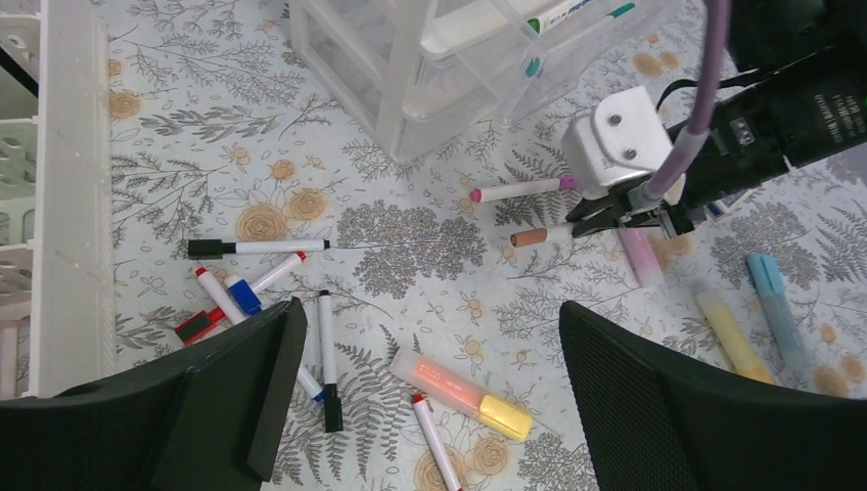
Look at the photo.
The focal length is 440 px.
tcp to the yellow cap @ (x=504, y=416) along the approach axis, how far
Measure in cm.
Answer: 3.4
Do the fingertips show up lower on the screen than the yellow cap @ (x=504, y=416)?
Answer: no
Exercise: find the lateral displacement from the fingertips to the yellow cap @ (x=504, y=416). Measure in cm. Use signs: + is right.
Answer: 5.4
